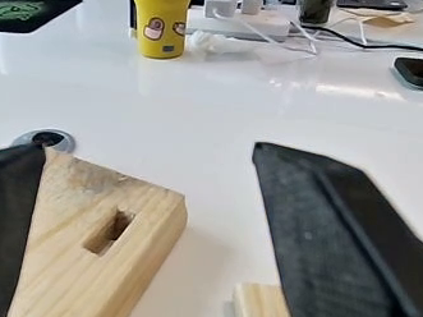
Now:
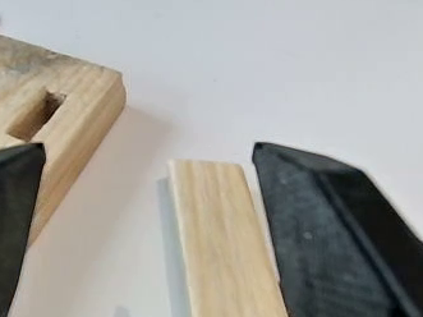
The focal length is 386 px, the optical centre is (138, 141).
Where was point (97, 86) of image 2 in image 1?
[163, 206]
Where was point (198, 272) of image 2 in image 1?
out of view
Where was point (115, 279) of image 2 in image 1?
out of view
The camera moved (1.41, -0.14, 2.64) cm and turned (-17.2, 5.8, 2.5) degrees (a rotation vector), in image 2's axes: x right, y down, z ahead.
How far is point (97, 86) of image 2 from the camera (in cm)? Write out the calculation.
In image 1: (163, 206)
Lens distortion: small
With the camera's turn undone = (163, 206) rotated by (17.2, -5.8, -2.5) degrees = (124, 89)
Shift in x = 124 - 97 = 27 px
Pixels from centre = 124 - 138 = -14 px
Depth = (focal length * move right - pixels from centre * move ahead) / shift = (386 * 1.41 - (-14) * 2.64) / 27 = (544.26 - (-36.96)) / 27 = 581.22 / 27 = 21.5 cm
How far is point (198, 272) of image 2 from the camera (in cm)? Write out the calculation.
In image 1: out of view, so can't triangulate
Estimated depth ≈ 15.0 cm
